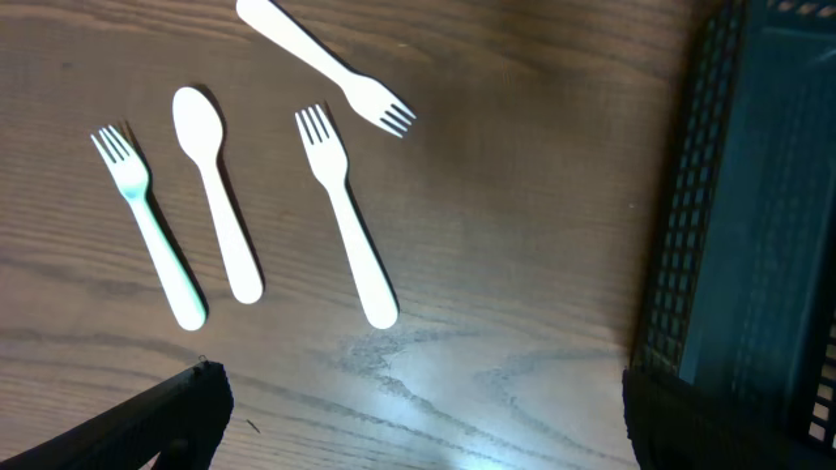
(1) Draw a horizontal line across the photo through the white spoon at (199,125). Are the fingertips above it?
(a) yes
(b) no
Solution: (b) no
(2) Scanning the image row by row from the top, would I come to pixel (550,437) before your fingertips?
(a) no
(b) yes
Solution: (a) no
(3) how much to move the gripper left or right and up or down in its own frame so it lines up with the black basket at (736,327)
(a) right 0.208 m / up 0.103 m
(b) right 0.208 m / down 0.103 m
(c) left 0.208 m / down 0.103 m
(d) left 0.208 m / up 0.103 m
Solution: (b) right 0.208 m / down 0.103 m
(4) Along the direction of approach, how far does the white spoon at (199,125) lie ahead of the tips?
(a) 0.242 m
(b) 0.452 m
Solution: (a) 0.242 m
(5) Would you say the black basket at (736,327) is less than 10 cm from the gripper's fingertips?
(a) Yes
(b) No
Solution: (b) No
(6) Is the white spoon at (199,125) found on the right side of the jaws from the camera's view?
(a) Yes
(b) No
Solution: (b) No
